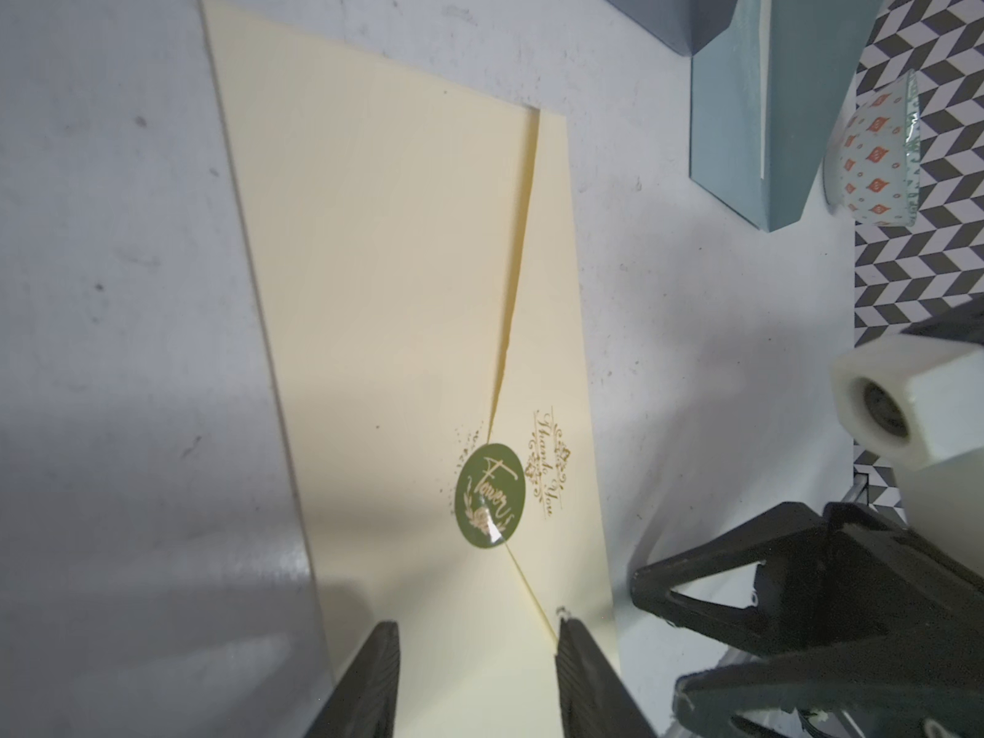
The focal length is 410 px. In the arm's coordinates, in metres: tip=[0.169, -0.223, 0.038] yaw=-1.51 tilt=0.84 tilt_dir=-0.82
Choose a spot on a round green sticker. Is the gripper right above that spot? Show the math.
Round green sticker: pixel (491, 485)
Where the gripper would land: (407, 597)
Gap right in the image ≈ 0.032 m
Gap up in the image ≈ 0.025 m
Image right, in the arm's axes = (cos(yaw), sin(yaw)) = (cos(-1.51), sin(-1.51)) = (0.061, -0.998)
Image up, in the arm's axes = (-sin(yaw), cos(yaw)) = (0.998, 0.061)
Move = gap right · image right + gap up · image up = 0.032 · (0.061, -0.998) + 0.025 · (0.998, 0.061) = (0.027, -0.030) m
Goal = tip + move = (0.169, -0.223) + (0.027, -0.030) = (0.196, -0.253) m
Length of the move = √(0.027² + (-0.030)²) = 0.040 m
Lined up (within 0.02 m)? 0.040 ≥ 0.02, so no
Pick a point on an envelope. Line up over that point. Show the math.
Envelope: pixel (404, 180)
Where the gripper would land: (407, 597)
Gap right in the image ≈ -0.003 m
Gap up in the image ≈ 0.104 m
Image right, in the arm's axes = (cos(yaw), sin(yaw)) = (cos(-1.51), sin(-1.51)) = (0.061, -0.998)
Image up, in the arm's axes = (-sin(yaw), cos(yaw)) = (0.998, 0.061)
Move = gap right · image right + gap up · image up = -0.003 · (0.061, -0.998) + 0.104 · (0.998, 0.061) = (0.104, 0.009) m
Goal = tip + move = (0.169, -0.223) + (0.104, 0.009) = (0.273, -0.214) m
Length of the move = √(0.104² + 0.009²) = 0.104 m
Lined up to begin with (within 0.02 m)? 0.104 ≥ 0.02, so no
